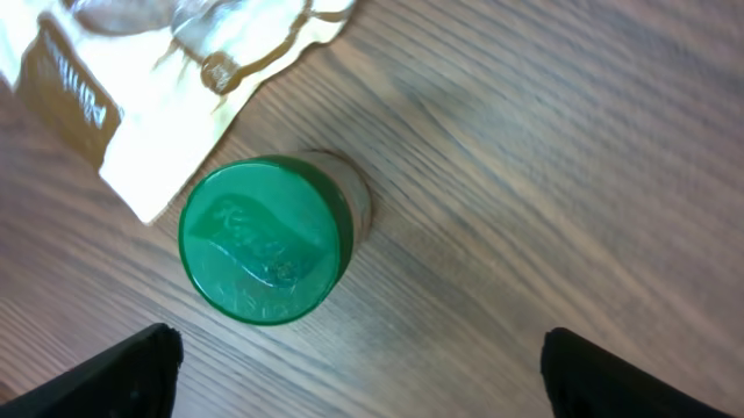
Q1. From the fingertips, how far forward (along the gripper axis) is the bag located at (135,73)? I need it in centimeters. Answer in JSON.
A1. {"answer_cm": 13.2}

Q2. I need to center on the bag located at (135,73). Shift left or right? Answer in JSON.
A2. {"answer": "left"}

